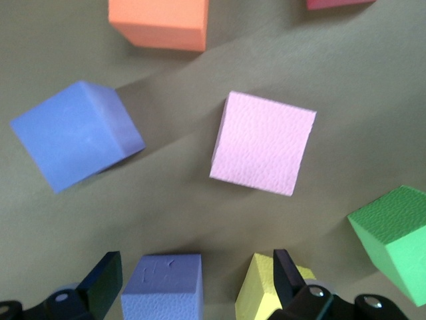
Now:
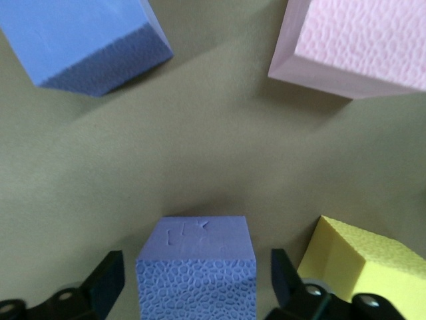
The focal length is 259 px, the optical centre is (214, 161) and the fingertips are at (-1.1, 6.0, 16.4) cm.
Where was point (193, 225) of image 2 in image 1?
[162, 264]
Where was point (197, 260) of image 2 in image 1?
[159, 294]
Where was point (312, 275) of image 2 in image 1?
[245, 298]
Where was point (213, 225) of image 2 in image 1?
[176, 263]
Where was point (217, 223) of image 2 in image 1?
[179, 261]
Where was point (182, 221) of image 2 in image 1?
[155, 259]
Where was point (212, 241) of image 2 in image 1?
[172, 278]
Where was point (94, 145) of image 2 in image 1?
[92, 208]
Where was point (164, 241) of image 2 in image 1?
[141, 278]
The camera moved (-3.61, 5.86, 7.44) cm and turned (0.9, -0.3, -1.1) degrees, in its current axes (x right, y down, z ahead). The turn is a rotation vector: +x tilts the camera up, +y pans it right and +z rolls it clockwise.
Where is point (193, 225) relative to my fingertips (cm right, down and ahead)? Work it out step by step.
Match in image 1: (162, 264)
Lens distortion: small
With the camera's turn undone = (162, 264) rotated by (-0.9, 0.3, 1.1) degrees = (161, 268)
Shift in y = 268 − 225 = 43 px
Pixels from centre = 268 − 161 = 107 px
Depth = (focal length × move down − pixels from centre × move ahead) ÷ shift = (259 × 5.86 − 107 × 7.44) ÷ 43 = (1517.74 − 796.08) ÷ 43 = 721.66 ÷ 43 = 16.8 cm
Right of the camera = (x − centre x) × depth ÷ focal length = (193 − 214) × 16.8 ÷ 259 = -1.4 cm
Down from the camera = (y − centre y) × depth ÷ focal length = (225 − 161) × 16.8 ÷ 259 = 4.2 cm
Offset = (right, down, depth) − fingertips = (-1.4, 4.2, 16.8) − (-1.1, 6.0, 16.4) = (-0.3, -1.8, 0.4) cm
Is that point where the fingertips would close? maybe
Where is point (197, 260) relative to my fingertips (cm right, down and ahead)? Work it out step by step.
Match in image 1: (159, 294)
Lens distortion: small
With the camera's turn undone = (159, 294) rotated by (-0.9, 0.3, 1.1) degrees = (157, 298)
Shift in x = 157 − 197 = -40 px
Pixels from centre = 157 − 214 = -57 px
Depth = (focal length × move right − pixels from centre × move ahead) ÷ shift = (259 × (-3.61) − (-57) × 7.44) ÷ (-40) = (-934.99 − (-424.08)) ÷ (-40) = -510.91 ÷ (-40) = 12.8 cm
Right of the camera = (x − centre x) × depth ÷ focal length = (197 − 214) × 12.8 ÷ 259 = -0.8 cm
Down from the camera = (y − centre y) × depth ÷ focal length = (260 − 161) × 12.8 ÷ 259 = 4.9 cm
Offset = (right, down, depth) − fingertips = (-0.8, 4.9, 12.8) − (-1.1, 6.0, 16.4) = (0.3, -1.1, -3.6) cm
Is that point where the fingertips would close? maybe
